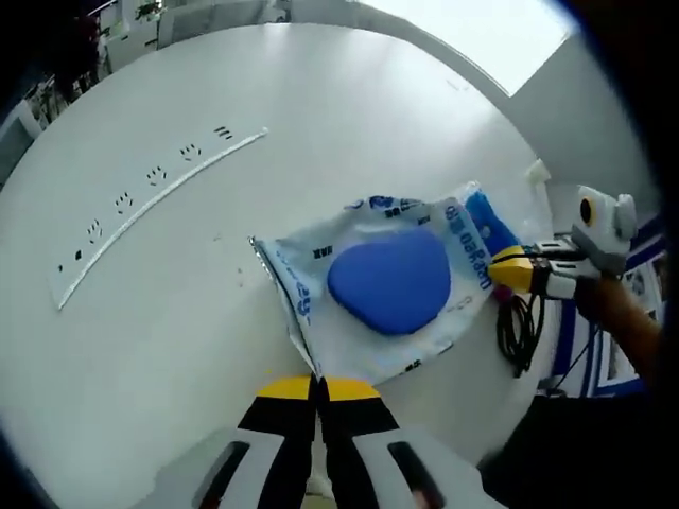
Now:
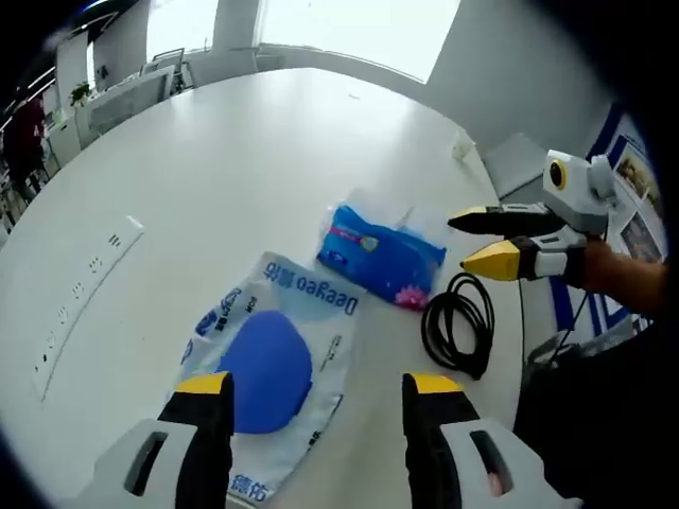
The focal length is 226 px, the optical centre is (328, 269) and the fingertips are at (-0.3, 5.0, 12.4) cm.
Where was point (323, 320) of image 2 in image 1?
[465, 277]
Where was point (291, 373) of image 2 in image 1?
[424, 297]
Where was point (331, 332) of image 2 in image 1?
[468, 290]
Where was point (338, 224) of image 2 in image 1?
[468, 205]
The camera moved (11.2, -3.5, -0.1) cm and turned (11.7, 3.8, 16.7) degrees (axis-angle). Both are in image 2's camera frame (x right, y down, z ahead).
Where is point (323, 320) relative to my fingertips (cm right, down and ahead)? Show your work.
Match in image 1: (465, 277)
Lens distortion: too large to triangulate
Depth by eye ≈ 20.3 cm
Right of the camera = (x - centre x) · depth / focal length = (323 - 328) · 20.3 / 226 = -0.4 cm
Down from the camera = (y - centre y) · depth / focal length = (320 - 269) · 20.3 / 226 = 4.6 cm
From the fingertips = (right, down, depth) - fingertips = (-0.4, 4.6, 20.3) - (-0.3, 5.0, 12.4) = (-0.1, -0.4, 7.9) cm
Between the fingers? no
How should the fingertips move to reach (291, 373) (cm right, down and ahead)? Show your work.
Match in image 1: (424, 297)
Lens distortion: too large to triangulate
Depth by eye ≈ 17.1 cm
Right of the camera ≈ -3.1 cm
Down from the camera ≈ 8.6 cm
From the fingertips = (right, down, depth) - fingertips = (-3.1, 8.6, 17.1) - (-0.3, 5.0, 12.4) = (-2.8, 3.6, 4.7) cm
Between the fingers? no
